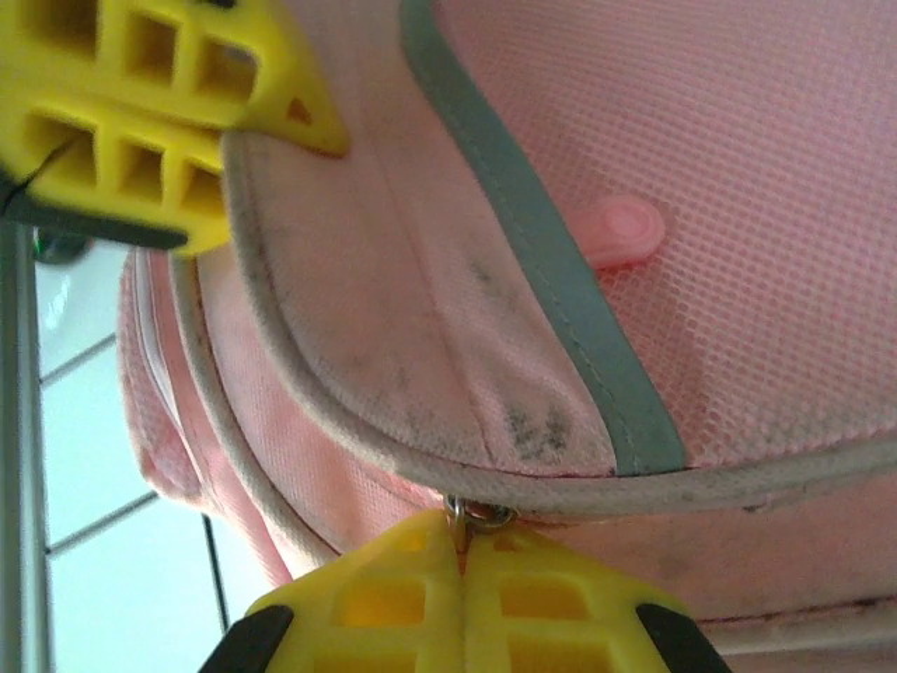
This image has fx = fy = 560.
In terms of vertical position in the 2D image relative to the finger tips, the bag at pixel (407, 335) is further up.
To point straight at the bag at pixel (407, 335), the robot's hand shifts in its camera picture up.
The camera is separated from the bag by 9 cm.
